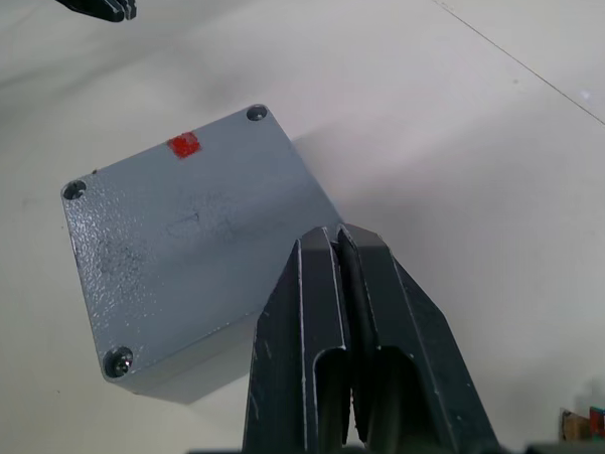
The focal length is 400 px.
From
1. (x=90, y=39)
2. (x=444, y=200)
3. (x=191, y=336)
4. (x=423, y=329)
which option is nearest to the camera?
(x=423, y=329)

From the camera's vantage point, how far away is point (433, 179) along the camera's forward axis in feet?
0.582

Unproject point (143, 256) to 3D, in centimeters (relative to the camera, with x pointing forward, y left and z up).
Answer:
(11.6, 4.7, -0.8)

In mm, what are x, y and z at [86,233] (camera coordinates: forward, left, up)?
(122, 67, -2)

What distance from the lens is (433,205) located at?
17.1 centimetres

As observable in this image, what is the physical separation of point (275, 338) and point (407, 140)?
15.0cm

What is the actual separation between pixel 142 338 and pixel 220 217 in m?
0.040

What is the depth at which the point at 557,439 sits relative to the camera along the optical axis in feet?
0.416

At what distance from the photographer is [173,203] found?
0.124m

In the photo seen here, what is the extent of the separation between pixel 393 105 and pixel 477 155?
5.0 centimetres

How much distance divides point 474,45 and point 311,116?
0.355ft

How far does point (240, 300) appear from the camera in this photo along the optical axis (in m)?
0.107

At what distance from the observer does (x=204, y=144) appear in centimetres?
13.5

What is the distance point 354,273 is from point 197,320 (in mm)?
50

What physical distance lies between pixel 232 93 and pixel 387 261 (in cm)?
16.8

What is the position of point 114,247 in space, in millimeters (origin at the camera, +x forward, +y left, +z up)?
(118, 57, -6)

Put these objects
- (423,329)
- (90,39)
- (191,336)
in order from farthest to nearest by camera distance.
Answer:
(90,39), (191,336), (423,329)

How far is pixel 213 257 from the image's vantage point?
0.114 m

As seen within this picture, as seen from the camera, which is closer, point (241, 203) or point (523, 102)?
point (241, 203)

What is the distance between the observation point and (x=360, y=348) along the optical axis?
6.4cm

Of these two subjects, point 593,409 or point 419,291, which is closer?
point 419,291

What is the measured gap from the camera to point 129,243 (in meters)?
0.118
